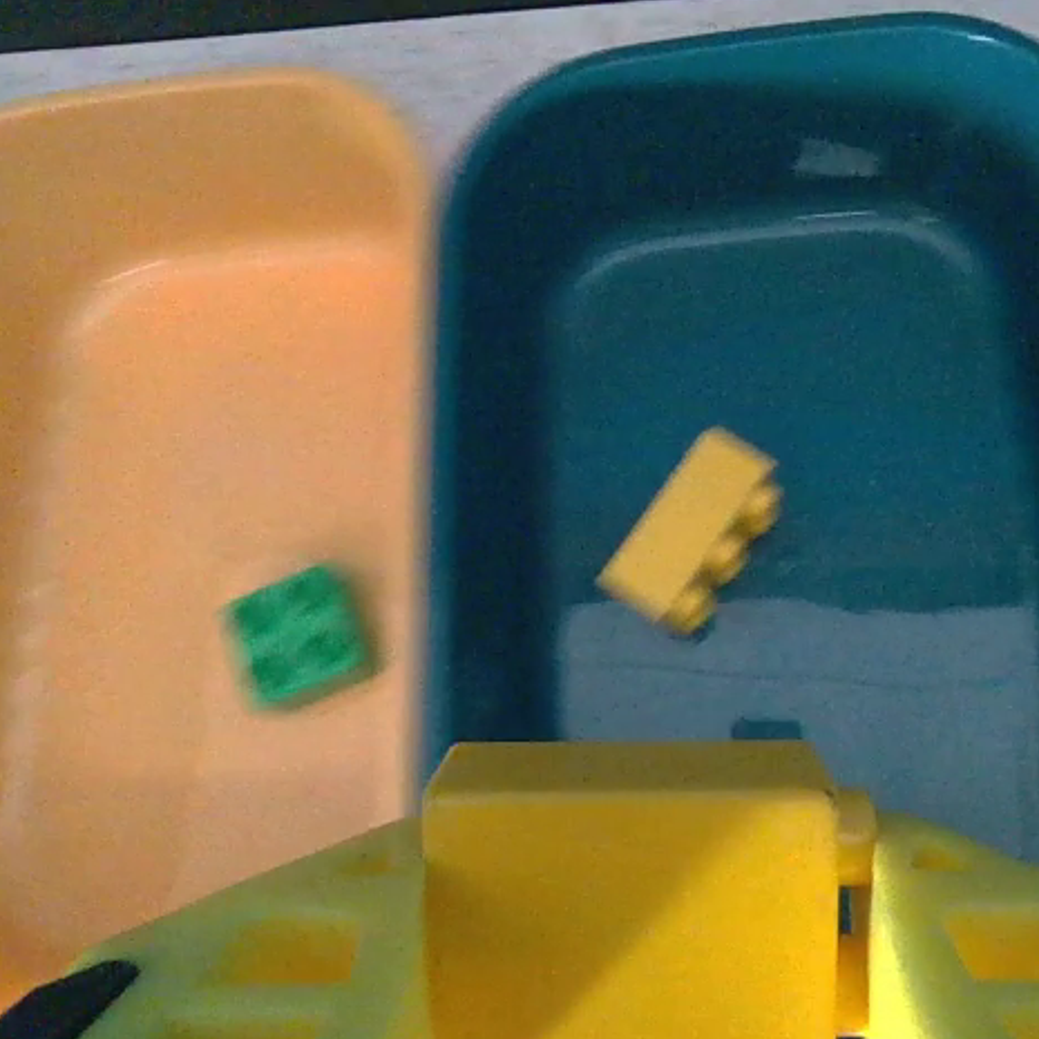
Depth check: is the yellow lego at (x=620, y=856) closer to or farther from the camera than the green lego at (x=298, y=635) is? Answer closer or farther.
closer

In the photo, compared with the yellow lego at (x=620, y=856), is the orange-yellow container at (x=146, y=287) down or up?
up

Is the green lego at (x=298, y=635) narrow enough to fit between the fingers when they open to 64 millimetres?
yes

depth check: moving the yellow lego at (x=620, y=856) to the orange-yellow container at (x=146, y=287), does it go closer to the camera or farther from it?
farther

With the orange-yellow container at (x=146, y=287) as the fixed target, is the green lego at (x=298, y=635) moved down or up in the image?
up

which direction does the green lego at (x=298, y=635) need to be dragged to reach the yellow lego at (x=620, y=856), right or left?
right

